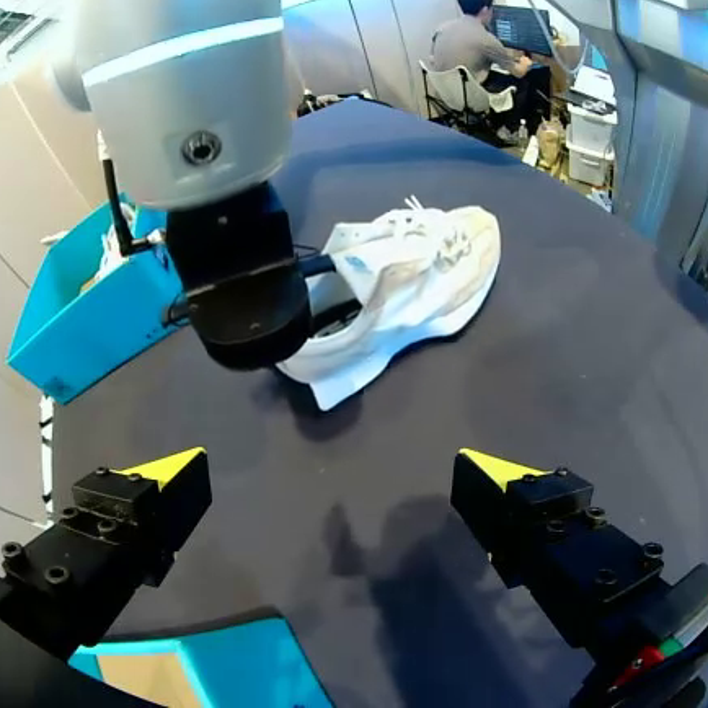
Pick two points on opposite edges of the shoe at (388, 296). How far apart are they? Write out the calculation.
Real size ~ 12.8 cm
Edge pixels: (345, 224), (416, 341)
Size in pixels = sqrt((416 - 345)**2 + (341 - 224)**2) = 137 px
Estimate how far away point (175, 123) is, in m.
0.105
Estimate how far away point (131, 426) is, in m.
0.395
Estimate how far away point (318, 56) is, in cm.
169.4
